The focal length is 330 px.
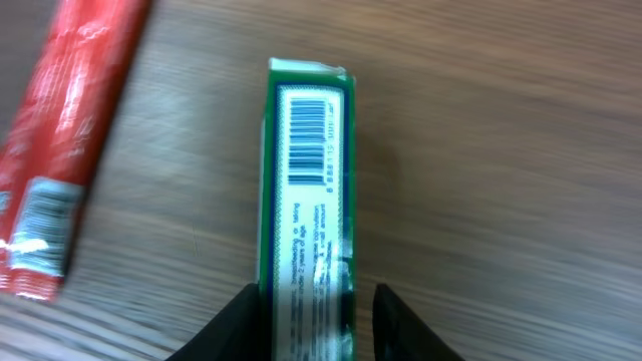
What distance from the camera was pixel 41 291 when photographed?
0.11 metres

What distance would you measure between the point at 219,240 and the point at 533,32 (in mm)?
145

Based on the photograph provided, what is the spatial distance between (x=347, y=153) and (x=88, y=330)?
0.11 metres

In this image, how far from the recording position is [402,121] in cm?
12.3

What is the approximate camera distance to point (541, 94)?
123mm

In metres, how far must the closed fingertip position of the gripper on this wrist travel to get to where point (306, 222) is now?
0.03

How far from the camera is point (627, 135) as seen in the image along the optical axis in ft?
0.39

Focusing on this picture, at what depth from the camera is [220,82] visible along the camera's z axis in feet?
0.42

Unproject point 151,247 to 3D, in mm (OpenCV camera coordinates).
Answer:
(-61, 25, 119)

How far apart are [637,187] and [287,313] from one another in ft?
0.43

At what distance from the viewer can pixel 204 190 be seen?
12.2 centimetres

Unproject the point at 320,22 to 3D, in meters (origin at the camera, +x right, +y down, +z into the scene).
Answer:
(0.001, -0.063, 0.131)

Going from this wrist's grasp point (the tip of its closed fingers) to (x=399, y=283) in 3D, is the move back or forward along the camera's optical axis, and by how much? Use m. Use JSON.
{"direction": "forward", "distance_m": 0.019}

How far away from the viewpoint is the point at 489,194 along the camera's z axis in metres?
0.12

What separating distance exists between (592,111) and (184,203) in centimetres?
15.7

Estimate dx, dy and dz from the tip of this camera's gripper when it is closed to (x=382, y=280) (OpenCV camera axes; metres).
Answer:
(0.023, 0.001, 0.020)

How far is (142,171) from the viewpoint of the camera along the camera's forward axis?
12.4cm

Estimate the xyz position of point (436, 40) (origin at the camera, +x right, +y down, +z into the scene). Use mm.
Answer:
(47, -55, 128)

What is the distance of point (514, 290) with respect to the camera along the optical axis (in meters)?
0.11

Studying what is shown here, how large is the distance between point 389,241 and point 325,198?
4.8cm

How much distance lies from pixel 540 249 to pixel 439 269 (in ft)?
0.12

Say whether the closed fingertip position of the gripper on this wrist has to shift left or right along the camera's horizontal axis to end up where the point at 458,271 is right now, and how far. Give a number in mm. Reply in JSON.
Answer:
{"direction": "right", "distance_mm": 50}
